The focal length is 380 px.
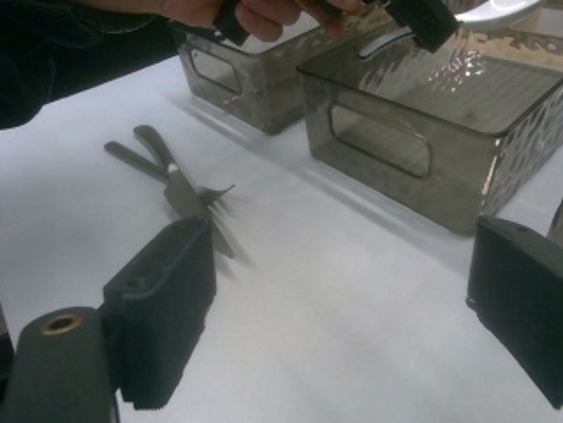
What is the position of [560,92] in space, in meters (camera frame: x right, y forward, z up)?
(0.163, 0.212, 0.070)

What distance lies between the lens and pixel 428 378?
17.7cm

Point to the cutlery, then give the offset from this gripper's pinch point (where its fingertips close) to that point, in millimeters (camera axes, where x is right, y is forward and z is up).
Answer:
[176,189], offset (-95, 181, 25)

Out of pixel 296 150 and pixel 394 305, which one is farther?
pixel 296 150

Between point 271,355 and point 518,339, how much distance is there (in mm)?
141

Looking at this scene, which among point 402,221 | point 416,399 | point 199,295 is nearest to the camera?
point 199,295

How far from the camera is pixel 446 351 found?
7.28 inches

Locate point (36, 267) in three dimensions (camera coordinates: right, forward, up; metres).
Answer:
(-0.171, 0.277, -0.039)

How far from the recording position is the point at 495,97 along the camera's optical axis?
0.341 metres

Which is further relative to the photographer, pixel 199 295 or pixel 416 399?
pixel 416 399

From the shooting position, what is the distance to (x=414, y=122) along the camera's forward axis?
210 millimetres

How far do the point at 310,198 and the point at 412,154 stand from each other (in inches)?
3.11

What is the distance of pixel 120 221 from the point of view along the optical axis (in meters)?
0.298

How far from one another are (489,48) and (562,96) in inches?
8.54

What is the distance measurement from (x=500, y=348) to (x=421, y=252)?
0.069 meters

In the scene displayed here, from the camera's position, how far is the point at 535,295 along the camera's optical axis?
73 mm

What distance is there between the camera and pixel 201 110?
0.410 metres

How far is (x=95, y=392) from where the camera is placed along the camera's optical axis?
0.166 feet
